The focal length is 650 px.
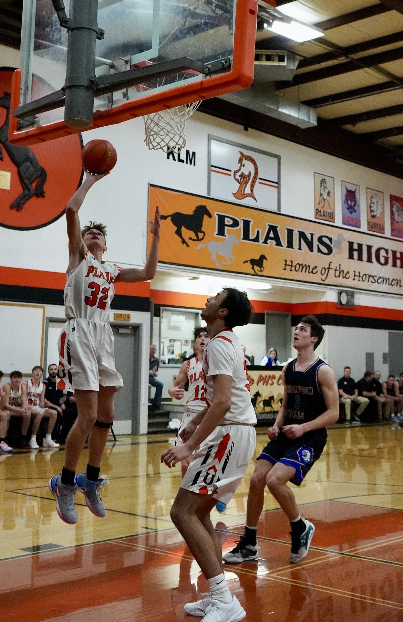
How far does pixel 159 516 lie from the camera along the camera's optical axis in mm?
6211

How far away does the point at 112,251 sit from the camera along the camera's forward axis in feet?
41.9

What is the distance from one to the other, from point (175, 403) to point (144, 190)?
15.8 ft

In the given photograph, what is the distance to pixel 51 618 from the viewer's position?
359 cm

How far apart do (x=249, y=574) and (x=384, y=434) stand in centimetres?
1043

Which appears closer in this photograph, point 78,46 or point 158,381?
point 78,46

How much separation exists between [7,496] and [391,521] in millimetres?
4007

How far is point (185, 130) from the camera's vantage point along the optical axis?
14.0 meters

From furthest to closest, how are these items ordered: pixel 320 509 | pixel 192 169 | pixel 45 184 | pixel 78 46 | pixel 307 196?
pixel 307 196
pixel 192 169
pixel 45 184
pixel 320 509
pixel 78 46

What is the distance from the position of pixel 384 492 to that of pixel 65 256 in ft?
23.9

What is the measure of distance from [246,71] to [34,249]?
28.4 feet

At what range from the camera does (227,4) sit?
4.07 meters

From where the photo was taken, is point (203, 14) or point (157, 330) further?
point (157, 330)

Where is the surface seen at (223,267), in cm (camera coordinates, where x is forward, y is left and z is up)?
(1466, -50, 99)

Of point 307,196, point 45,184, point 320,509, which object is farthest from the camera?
point 307,196

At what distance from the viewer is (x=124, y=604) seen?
12.6 feet

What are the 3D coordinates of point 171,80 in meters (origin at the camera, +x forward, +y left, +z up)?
(4.09, 0.19, 1.46)

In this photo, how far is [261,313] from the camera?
712 inches

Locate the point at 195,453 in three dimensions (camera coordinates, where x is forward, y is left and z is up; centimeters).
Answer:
(369, 3, -81)

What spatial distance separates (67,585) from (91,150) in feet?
9.23

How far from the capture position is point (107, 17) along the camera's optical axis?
14.5 feet

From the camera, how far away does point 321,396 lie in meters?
4.98

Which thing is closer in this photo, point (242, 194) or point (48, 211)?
point (48, 211)
